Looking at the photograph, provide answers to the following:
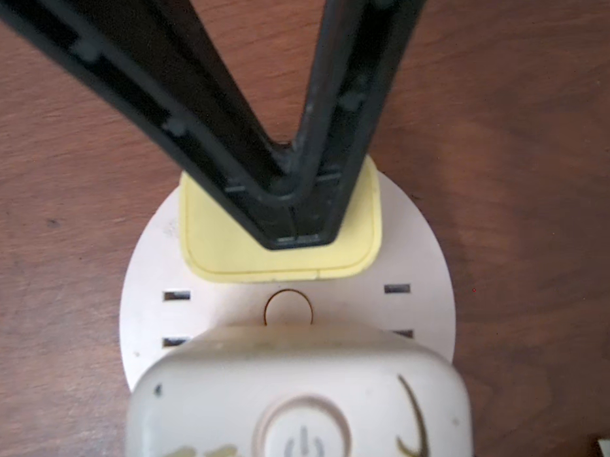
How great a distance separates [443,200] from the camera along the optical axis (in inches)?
6.23

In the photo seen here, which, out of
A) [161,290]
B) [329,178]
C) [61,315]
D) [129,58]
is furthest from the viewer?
[61,315]

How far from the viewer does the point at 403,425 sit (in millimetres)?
65

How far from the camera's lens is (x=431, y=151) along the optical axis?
6.26 inches

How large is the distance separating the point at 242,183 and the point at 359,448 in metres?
0.04

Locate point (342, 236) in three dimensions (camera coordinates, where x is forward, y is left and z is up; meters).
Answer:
(0.098, -0.008, -0.002)

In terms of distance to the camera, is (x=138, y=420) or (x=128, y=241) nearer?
(x=138, y=420)

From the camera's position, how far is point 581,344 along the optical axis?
157mm

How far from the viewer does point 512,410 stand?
0.15 metres

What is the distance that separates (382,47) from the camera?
0.06 m

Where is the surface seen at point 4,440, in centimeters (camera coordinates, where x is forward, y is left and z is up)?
(15.2, 10.3, -6.8)

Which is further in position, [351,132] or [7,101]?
[7,101]

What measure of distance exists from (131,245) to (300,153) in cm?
9.8

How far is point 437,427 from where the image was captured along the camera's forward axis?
0.07 m

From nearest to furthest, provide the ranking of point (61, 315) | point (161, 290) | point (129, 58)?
point (129, 58)
point (161, 290)
point (61, 315)

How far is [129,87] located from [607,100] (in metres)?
0.17

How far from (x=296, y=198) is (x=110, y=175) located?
10.2 cm

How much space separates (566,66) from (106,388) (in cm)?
19.8

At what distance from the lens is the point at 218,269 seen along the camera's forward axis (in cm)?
9.8

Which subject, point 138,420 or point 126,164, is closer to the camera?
point 138,420

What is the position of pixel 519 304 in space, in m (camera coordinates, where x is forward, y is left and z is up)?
(0.157, -0.077, -0.026)

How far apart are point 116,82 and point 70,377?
0.412ft

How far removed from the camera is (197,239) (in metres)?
0.10
